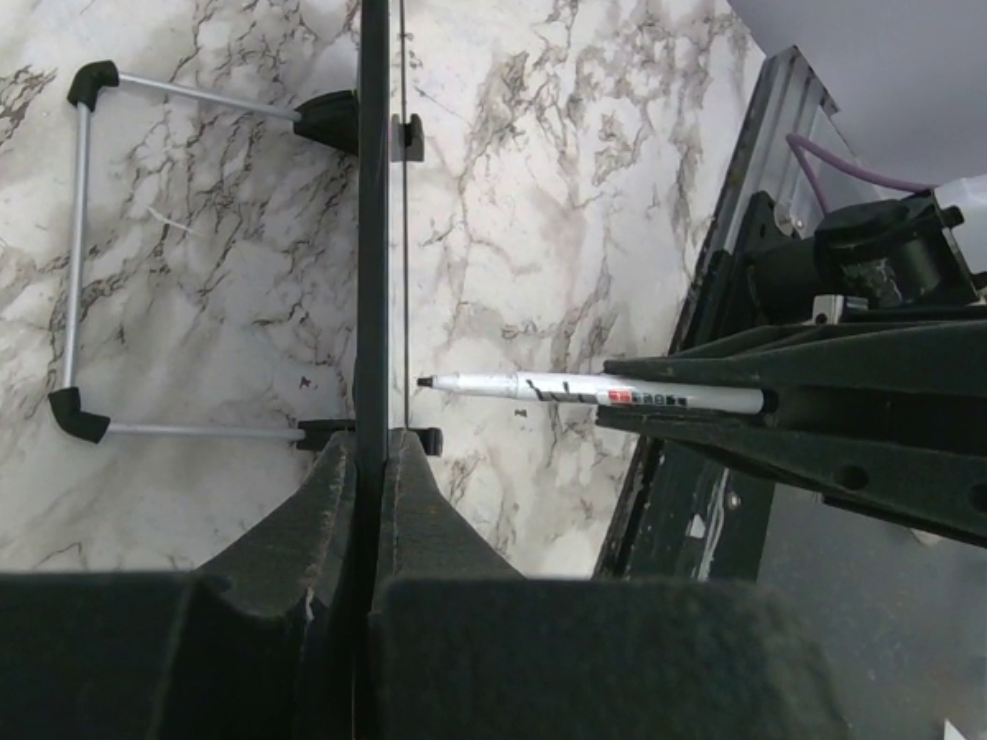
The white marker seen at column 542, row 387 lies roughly 109 mm from the fingertips.
